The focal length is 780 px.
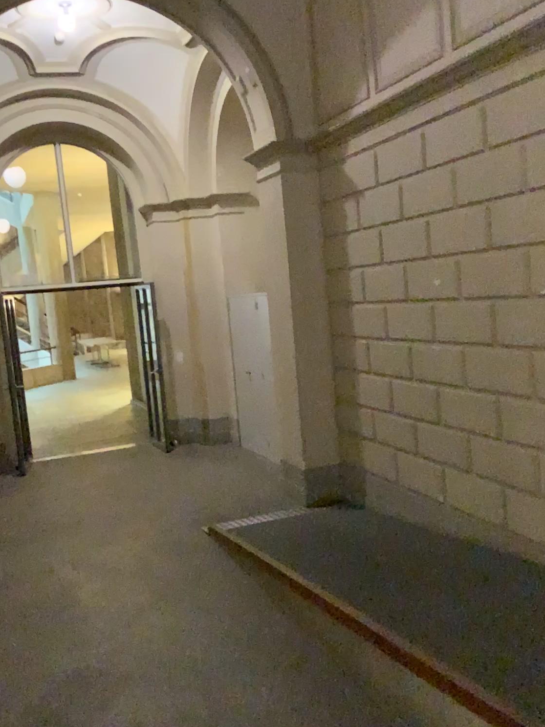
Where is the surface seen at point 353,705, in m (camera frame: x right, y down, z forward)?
(0.37, 1.57, 3.55)

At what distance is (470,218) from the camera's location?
468 cm

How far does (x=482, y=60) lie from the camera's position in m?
4.39

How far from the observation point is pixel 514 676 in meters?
2.99

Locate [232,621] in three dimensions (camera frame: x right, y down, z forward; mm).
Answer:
(-232, 1502, 4528)

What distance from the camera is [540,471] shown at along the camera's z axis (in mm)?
4308

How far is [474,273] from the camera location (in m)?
4.72

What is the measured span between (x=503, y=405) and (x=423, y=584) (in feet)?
3.80

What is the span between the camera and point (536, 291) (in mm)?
4172

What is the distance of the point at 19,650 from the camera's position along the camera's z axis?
4370 mm

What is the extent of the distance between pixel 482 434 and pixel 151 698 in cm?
250

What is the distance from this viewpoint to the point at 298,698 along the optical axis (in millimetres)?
3654

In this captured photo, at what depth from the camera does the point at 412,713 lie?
3.28m

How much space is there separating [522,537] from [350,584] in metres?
1.05

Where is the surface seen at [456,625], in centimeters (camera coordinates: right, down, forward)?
(86, 122, 363)
